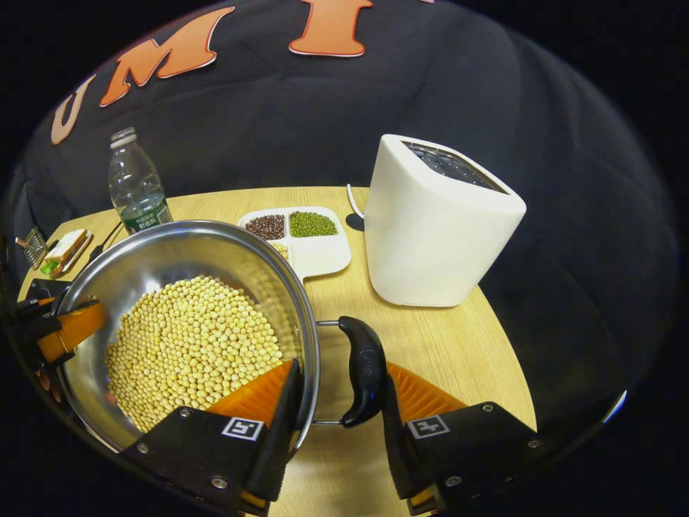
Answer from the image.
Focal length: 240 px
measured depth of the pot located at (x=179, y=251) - 18.9 centimetres
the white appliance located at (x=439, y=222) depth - 16.3 centimetres
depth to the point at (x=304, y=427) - 8.0 centimetres
